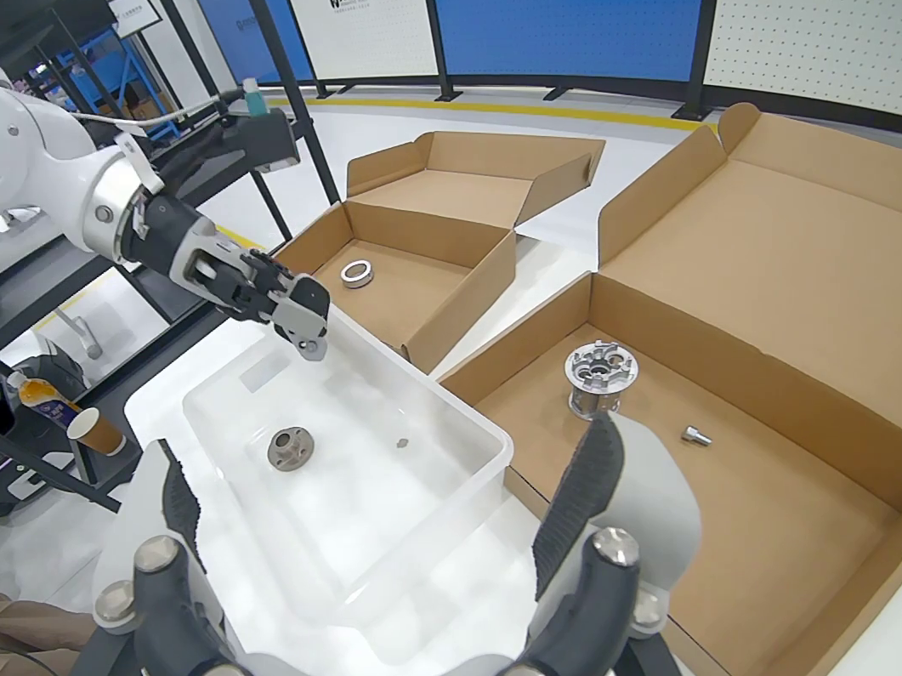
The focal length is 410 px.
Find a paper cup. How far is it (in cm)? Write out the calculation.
Pixel: (88, 428)
Opposite edges: (76, 416), (115, 454)
Apparent size = √((115 − 76)² + (454 − 416)²) = 54 px
True size ≈ 11.4 cm
Depth = focal length × true size ÷ apparent size = 410 × 11.4 ÷ 54 = 86.6 cm
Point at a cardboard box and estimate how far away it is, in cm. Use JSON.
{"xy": [773, 278], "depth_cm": 33.3}
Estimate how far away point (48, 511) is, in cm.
143.5
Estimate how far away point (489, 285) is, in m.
0.488
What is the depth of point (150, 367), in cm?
106.6
